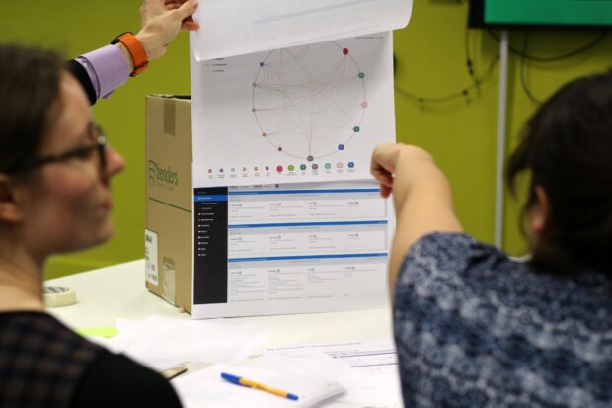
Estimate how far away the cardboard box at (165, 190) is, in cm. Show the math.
Edge pixels: (168, 95), (168, 303)
True size parallel to the image plane: about 32.9 cm
Apparent size = 303 - 95 = 208 px
Focal length: about 1360 px
Distance from the camera = focal length * true size / apparent size = 1360 * 32.9 / 208 = 215.1 cm
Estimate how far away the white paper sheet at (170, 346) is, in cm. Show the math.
Edge pixels: (92, 338), (255, 350)
True size parallel to the image plane: about 24.2 cm
Apparent size = sqrt((255 - 92)^2 + (350 - 338)^2) = 163 px
Distance from the camera = focal length * true size / apparent size = 1360 * 24.2 / 163 = 201.9 cm
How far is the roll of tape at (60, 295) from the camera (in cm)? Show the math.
Edge pixels: (44, 297), (76, 297)
True size parallel to the image plane: about 5.1 cm
Apparent size = 76 - 44 = 32 px
Distance from the camera = focal length * true size / apparent size = 1360 * 5.1 / 32 = 216.7 cm
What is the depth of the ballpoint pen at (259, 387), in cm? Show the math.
Edge pixels: (220, 375), (298, 398)
True size parallel to the image plane: about 11.1 cm
Apparent size = sqrt((298 - 220)^2 + (398 - 375)^2) = 81 px
Distance from the camera = focal length * true size / apparent size = 1360 * 11.1 / 81 = 186.4 cm
